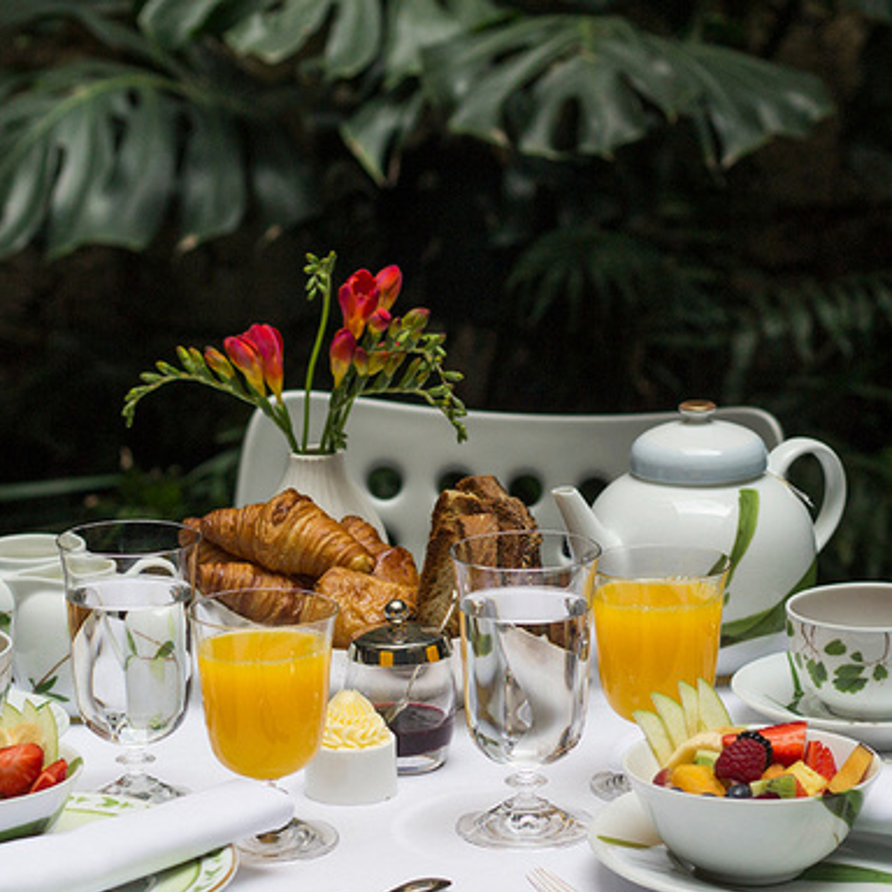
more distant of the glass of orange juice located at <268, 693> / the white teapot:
the white teapot
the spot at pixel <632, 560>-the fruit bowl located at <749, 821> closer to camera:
the fruit bowl located at <749, 821>
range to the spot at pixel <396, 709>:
134 cm
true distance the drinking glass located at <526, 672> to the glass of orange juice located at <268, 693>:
14 cm
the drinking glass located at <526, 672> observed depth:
121 cm
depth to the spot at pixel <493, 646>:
122 cm
